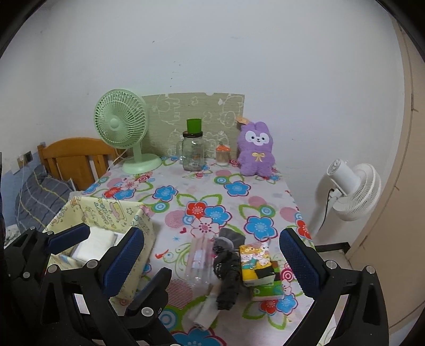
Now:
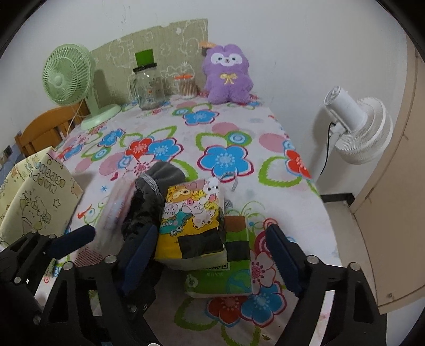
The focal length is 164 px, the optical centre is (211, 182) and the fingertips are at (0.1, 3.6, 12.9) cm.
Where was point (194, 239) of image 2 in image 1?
[261, 270]
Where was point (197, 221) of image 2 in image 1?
[261, 263]
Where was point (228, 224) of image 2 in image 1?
[273, 264]
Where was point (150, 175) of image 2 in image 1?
[225, 237]
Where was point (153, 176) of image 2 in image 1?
[228, 238]
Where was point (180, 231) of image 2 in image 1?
[255, 267]
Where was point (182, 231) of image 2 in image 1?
[255, 267]
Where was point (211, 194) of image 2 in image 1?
[265, 250]
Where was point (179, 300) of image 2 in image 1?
[244, 305]
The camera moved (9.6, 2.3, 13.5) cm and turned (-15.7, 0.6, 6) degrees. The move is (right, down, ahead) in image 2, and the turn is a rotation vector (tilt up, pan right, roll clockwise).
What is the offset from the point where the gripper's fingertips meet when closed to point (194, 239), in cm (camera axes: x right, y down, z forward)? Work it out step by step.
In image 1: (261, 270)
Lens distortion: too large to triangulate
Depth by eye ~ 10.6 cm
Right of the camera = (x - centre x) * depth / focal length = (194 - 211) * 10.6 / 164 = -1.1 cm
Down from the camera = (y - centre y) * depth / focal length = (239 - 182) * 10.6 / 164 = 3.7 cm
From the fingertips = (right, down, depth) - fingertips = (-1.1, 3.7, 10.6) - (0.1, 3.6, 12.9) = (-1.2, 0.1, -2.3) cm
Between the fingers? yes
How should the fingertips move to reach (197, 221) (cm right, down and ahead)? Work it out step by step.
In image 1: (261, 263)
Lens distortion: too large to triangulate
Depth by eye ~ 11.6 cm
Right of the camera = (x - centre x) * depth / focal length = (197 - 211) * 11.6 / 164 = -1.0 cm
Down from the camera = (y - centre y) * depth / focal length = (221 - 182) * 11.6 / 164 = 2.8 cm
From the fingertips = (right, down, depth) - fingertips = (-1.0, 2.8, 11.6) - (0.1, 3.6, 12.9) = (-1.1, -0.8, -1.3) cm
Between the fingers? maybe
